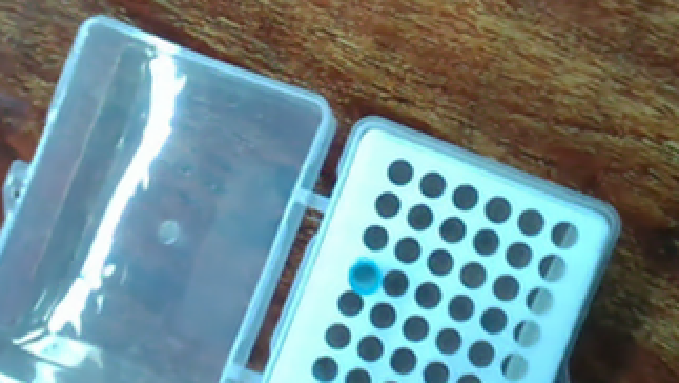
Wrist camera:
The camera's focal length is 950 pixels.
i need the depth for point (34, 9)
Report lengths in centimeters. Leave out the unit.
33.8
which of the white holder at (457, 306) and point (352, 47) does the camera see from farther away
point (352, 47)
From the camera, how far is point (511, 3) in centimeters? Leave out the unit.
34.0
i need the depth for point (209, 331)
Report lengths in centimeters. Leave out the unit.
34.1
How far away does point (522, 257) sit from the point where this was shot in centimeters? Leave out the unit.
28.8
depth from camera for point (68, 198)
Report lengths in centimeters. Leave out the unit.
34.0
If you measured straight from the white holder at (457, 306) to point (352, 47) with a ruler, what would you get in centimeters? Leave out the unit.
10.6
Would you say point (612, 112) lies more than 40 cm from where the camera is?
Nope
